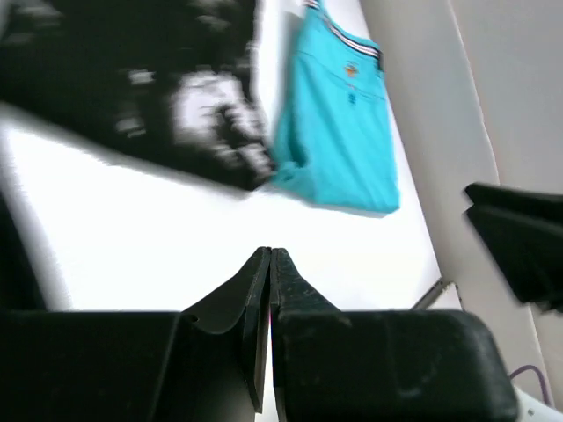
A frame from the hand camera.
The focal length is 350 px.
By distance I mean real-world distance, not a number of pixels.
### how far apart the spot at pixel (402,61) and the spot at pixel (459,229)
36.3 cm

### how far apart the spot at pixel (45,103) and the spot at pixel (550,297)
40.9 cm

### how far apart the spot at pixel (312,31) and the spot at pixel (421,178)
39.4 cm

